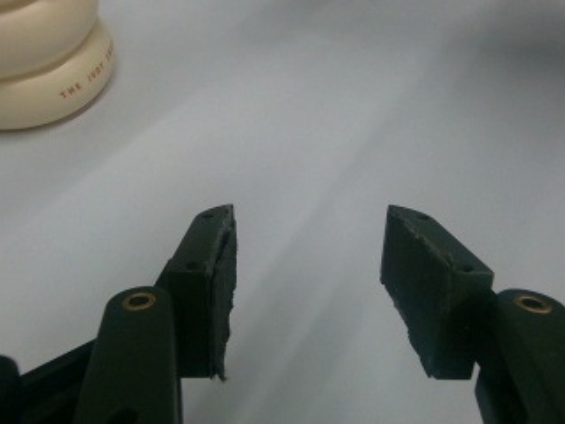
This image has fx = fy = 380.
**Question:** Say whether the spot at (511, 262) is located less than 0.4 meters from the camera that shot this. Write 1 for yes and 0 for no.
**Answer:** 1

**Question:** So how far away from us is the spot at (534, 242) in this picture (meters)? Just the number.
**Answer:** 0.205

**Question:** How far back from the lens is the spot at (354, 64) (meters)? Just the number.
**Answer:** 0.272

